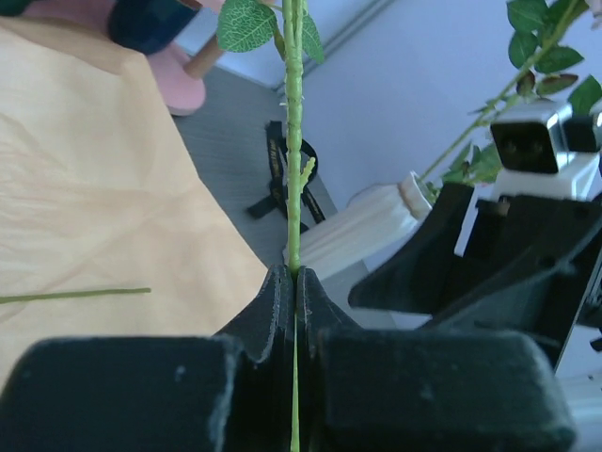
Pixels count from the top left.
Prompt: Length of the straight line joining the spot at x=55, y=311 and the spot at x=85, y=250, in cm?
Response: Approximately 6.5 cm.

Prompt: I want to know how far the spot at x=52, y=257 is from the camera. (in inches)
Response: Approximately 12.6 in.

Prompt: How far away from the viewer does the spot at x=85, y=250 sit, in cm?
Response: Approximately 34.7 cm.

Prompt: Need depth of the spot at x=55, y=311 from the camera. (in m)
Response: Approximately 0.303 m.

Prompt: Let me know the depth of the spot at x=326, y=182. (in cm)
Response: Approximately 92.5 cm.

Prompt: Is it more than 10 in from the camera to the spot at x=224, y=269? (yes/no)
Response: Yes.

